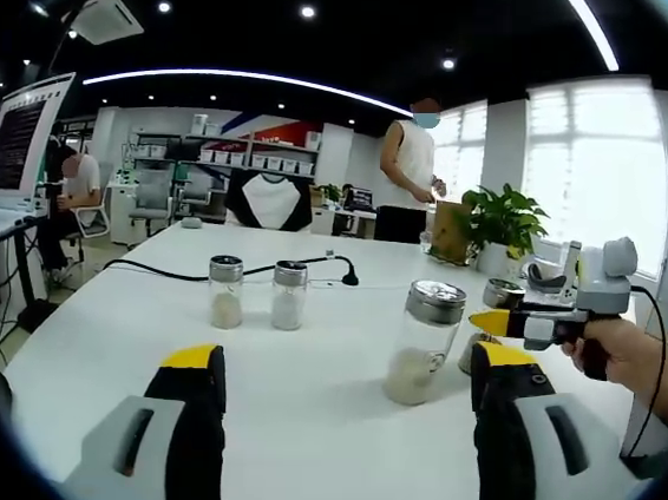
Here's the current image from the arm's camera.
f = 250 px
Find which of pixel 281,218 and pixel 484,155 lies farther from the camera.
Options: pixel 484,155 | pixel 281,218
pixel 484,155
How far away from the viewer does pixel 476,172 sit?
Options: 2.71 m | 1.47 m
2.71 m
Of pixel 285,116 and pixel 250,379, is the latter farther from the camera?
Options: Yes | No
No
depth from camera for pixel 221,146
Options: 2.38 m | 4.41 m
4.41 m
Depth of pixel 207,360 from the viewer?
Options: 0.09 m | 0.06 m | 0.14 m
0.09 m
